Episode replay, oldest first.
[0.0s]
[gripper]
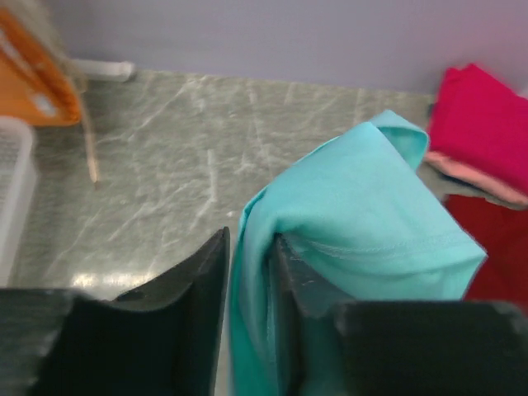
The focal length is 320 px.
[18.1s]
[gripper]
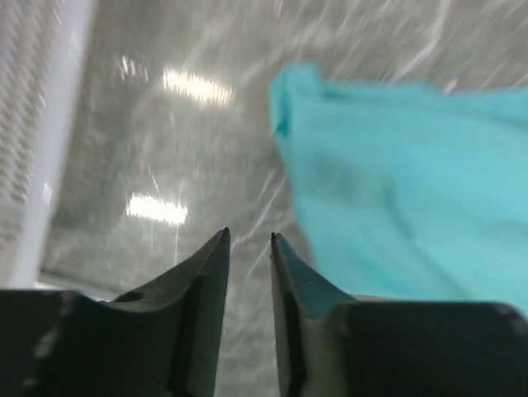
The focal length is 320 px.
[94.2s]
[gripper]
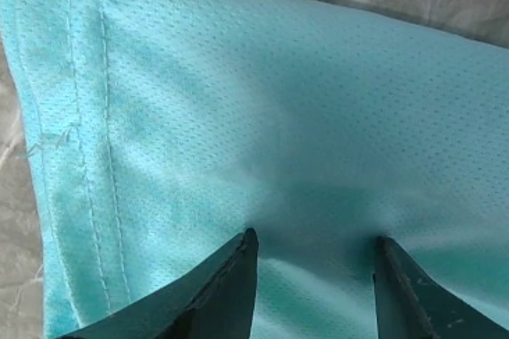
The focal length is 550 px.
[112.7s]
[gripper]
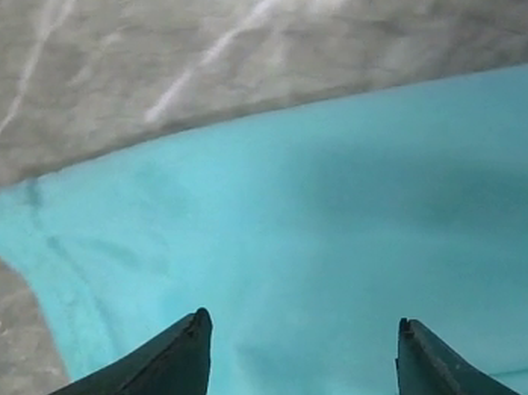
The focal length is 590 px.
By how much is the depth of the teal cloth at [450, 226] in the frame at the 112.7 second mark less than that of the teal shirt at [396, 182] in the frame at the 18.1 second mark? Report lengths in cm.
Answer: 8.8 centimeters
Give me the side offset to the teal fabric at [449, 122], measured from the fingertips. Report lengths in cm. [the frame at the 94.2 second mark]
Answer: right 3.2 centimeters
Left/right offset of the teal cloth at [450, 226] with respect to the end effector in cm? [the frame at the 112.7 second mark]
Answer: right 5.0 centimeters
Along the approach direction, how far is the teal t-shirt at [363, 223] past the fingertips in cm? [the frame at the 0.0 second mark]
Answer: 0.9 centimeters
